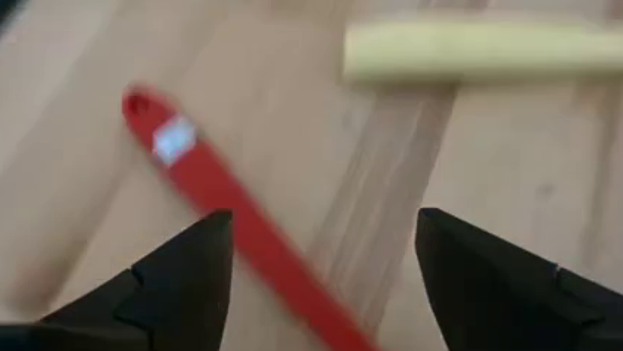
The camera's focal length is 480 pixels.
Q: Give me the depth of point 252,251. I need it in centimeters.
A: Roughly 14.5 centimeters.
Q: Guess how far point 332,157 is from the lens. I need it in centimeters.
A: The camera is 16.6 centimeters from point 332,157.
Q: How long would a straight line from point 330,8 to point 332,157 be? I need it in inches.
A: Best guess: 2.5 inches.
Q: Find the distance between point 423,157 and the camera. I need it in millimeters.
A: Maybe 163 millimeters.
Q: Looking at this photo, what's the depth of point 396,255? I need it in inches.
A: 6.0 inches or so.
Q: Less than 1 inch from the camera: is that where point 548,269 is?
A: no
